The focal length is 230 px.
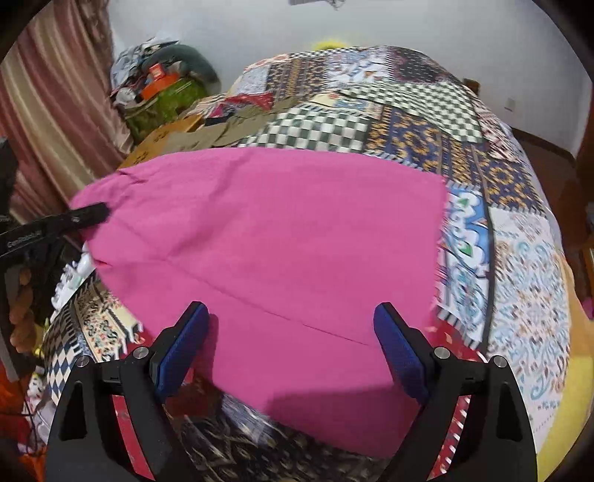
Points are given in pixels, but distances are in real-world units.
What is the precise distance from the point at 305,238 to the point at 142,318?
11.5cm

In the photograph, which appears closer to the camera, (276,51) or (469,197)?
(469,197)

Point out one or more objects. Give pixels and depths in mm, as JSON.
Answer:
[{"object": "pink pants", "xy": [267, 237], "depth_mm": 145}, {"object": "bed", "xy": [427, 123], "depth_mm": 280}]

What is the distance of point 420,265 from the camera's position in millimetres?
134

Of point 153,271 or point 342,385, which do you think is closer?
point 342,385

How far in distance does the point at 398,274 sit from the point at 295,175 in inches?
4.35

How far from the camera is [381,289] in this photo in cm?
12.2

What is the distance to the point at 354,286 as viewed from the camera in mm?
123

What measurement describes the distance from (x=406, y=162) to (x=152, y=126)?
1.771 meters

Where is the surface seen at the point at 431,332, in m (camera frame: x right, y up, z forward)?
(0.088, -0.054, 0.117)

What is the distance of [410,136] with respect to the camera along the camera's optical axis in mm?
266

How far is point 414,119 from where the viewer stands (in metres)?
0.284

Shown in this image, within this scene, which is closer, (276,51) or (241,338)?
(241,338)

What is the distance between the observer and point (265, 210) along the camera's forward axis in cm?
16.0

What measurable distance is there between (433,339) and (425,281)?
1.50 inches

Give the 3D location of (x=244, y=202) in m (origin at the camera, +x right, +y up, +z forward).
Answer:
(-0.034, 0.032, 0.167)

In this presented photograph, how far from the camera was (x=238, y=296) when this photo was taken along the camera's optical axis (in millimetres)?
120

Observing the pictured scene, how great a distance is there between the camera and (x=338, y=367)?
0.309ft
